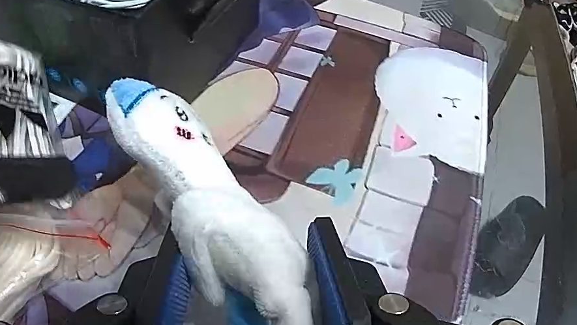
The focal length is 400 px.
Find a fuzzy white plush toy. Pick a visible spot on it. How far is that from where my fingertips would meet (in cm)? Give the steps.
Where the fingertips would meet: pixel (255, 242), depth ≈ 12.9 cm
Fuzzy white plush toy: pixel (245, 261), depth ≈ 9.7 cm
Forward = object depth - fingertip depth = 9.7 - 12.9 = -3.2 cm
Right of the fingertips ≈ -0.3 cm
Down from the fingertips ≈ -0.4 cm
Total distance = √(forward² + right² + down²) = √((-3.2)² + (-0.3)² + (-0.4)²) = 3.2 cm
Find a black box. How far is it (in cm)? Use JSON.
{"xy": [173, 43], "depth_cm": 18.0}
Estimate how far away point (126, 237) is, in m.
0.166
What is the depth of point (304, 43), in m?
0.261
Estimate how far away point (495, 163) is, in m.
0.198
